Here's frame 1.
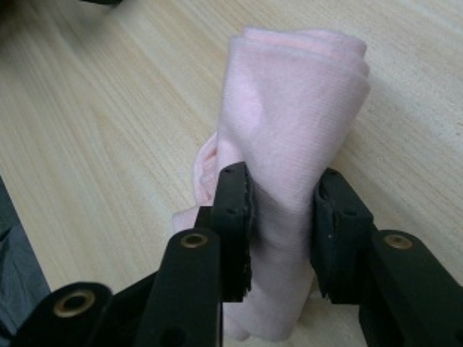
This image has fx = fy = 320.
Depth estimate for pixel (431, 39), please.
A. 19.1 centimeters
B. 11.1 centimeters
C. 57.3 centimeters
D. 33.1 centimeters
B
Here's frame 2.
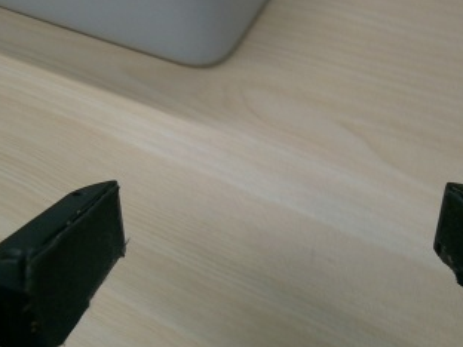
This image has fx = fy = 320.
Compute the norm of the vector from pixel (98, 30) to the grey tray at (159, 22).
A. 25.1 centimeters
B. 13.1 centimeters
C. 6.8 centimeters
C
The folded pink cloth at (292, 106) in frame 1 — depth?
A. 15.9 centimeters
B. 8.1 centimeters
B
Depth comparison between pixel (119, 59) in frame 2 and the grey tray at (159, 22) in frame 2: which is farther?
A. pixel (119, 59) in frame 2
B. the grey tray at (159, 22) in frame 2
A
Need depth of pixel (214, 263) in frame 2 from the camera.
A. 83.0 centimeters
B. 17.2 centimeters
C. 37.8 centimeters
B
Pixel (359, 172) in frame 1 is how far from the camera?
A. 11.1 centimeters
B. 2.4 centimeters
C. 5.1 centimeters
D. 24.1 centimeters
A
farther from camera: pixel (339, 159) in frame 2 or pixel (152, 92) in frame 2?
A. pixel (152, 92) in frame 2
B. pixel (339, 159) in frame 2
A
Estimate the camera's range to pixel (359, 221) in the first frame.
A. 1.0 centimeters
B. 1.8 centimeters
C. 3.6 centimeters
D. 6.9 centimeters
D
